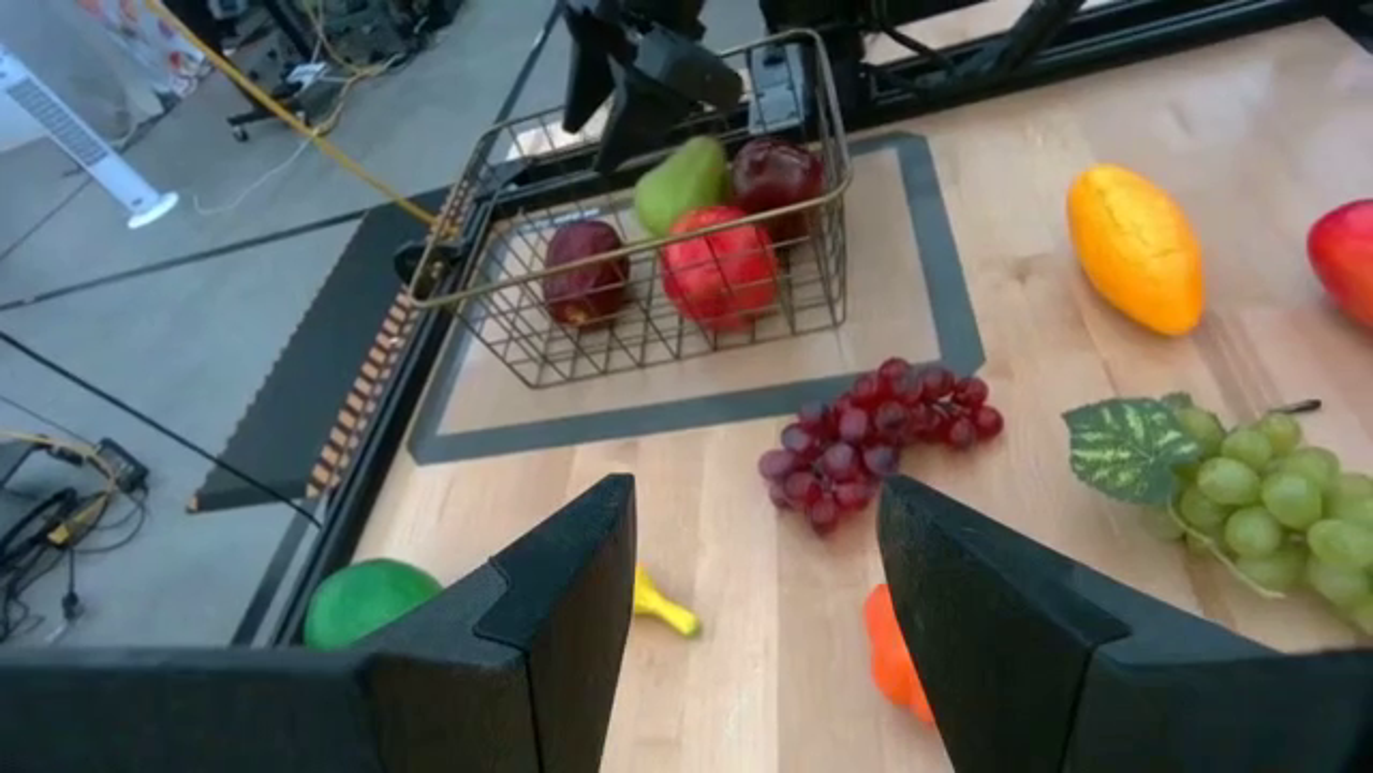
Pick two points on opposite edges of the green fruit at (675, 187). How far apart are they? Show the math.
Real size ≈ 7.9 cm
Opposite edges: (636, 211), (724, 159)
Apparent size = √((724 − 636)² + (211 − 159)²) = 102 px
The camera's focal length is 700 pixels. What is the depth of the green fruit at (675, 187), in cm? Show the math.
Depth = focal length × real size ÷ apparent size = 700 × 7.9 ÷ 102 = 54.2 cm
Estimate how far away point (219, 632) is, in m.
1.651
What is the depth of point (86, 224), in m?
4.033
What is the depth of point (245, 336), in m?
2.581
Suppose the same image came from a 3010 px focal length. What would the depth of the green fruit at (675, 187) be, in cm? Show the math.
Depth = focal length × real size ÷ apparent size = 3010 × 7.9 ÷ 102 = 233.1 cm
